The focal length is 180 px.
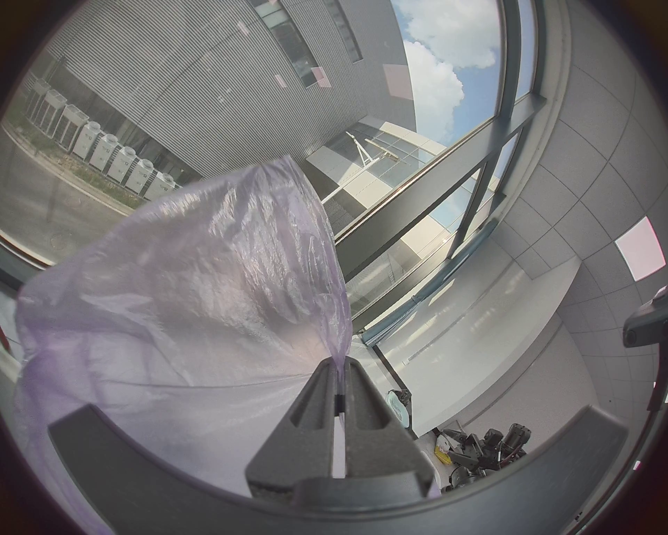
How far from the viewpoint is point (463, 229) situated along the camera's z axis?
182.3 cm

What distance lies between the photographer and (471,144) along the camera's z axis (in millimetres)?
672

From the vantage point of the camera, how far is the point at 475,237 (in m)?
2.405

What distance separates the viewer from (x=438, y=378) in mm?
2237

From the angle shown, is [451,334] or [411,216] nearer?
[411,216]

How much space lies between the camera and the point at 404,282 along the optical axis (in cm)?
200.4

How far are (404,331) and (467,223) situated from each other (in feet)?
6.157

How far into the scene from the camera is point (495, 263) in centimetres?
249.7

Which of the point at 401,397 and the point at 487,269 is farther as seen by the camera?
the point at 487,269

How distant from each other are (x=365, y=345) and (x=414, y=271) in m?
1.361

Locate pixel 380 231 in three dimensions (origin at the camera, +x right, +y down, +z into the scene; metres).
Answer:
(0.186, -0.147, 0.714)

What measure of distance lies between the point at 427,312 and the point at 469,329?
734mm

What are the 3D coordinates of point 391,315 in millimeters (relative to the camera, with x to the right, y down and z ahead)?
(878, 723, 2637)

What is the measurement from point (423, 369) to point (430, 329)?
0.642 meters

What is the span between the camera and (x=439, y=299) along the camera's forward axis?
2699 mm

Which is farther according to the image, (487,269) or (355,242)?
(487,269)

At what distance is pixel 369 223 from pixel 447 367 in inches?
108.22

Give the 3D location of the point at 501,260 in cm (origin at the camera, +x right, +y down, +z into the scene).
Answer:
(291.7, -12.3, 246.3)

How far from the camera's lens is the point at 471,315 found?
240.8cm

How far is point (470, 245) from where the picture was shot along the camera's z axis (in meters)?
2.397

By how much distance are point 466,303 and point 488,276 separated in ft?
2.115

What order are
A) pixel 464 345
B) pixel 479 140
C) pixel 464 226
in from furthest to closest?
pixel 464 345
pixel 464 226
pixel 479 140

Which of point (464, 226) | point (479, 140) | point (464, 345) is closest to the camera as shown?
point (479, 140)
